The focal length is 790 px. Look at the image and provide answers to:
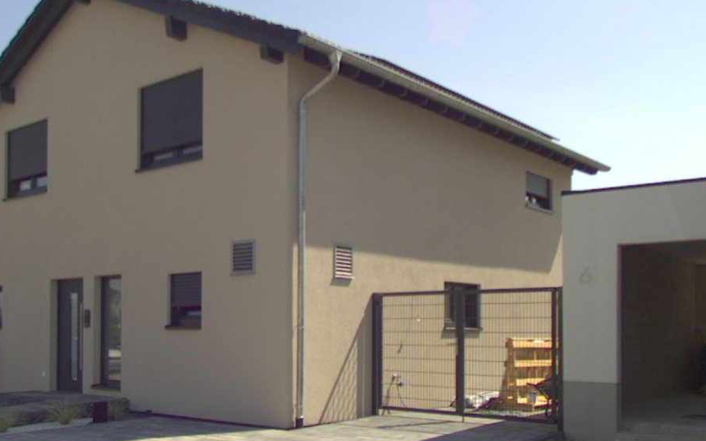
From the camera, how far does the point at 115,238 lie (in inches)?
520

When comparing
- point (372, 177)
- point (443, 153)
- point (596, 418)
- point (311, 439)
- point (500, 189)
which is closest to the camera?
point (311, 439)

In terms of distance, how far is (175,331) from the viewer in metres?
12.1

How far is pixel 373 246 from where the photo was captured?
1271cm

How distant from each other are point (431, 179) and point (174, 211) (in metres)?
4.65

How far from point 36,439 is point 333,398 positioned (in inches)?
170

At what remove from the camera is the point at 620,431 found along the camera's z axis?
33.9 feet

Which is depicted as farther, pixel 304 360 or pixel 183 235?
pixel 183 235

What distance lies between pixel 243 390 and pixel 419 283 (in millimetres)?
3971

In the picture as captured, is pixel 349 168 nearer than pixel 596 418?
No

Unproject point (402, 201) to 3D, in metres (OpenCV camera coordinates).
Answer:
(0.79, -0.28, 13.51)

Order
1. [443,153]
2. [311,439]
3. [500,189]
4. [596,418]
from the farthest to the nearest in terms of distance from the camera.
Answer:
[500,189]
[443,153]
[596,418]
[311,439]

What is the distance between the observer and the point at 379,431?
397 inches

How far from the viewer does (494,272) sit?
53.1 ft

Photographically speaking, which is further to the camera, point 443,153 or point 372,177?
point 443,153

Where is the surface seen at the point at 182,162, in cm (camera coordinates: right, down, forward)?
(-269, -90, 1238)

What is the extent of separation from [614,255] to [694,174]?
127cm

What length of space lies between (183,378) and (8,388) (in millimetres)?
5304

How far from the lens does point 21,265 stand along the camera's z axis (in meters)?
14.9

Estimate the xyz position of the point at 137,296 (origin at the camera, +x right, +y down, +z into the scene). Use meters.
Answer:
(-3.60, 1.20, 12.78)

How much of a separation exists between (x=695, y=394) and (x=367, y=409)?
6.37 m

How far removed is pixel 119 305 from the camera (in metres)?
12.7

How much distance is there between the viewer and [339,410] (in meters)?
11.7
